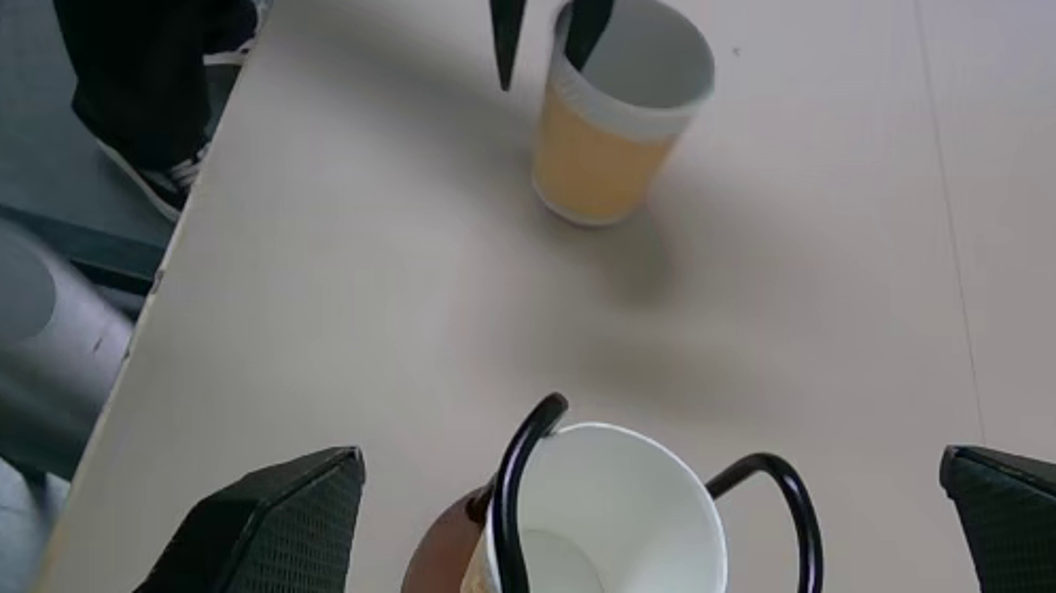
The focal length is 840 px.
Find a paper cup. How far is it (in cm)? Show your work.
Location: (613, 117)
Opposite edges: (545, 98), (689, 122)
Apparent span = √((689 - 545)² + (122 - 98)²) = 146 px
Physical span ≈ 6.0 cm
Distance = focal length × physical span / apparent span = 840 × 6.0 / 146 = 34.5 cm
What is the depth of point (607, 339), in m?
0.373
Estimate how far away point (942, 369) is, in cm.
43.0
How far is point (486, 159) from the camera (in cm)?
39.8
